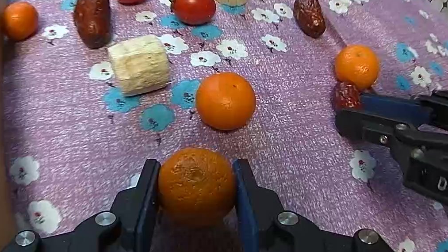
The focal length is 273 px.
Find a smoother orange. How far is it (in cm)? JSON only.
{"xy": [225, 100], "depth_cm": 14.3}
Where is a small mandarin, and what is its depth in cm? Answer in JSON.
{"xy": [19, 20], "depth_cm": 17.0}
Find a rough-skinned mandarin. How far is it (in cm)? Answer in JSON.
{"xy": [196, 186], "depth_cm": 9.9}
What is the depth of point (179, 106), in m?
0.164
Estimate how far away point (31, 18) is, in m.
0.177
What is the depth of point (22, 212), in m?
0.112
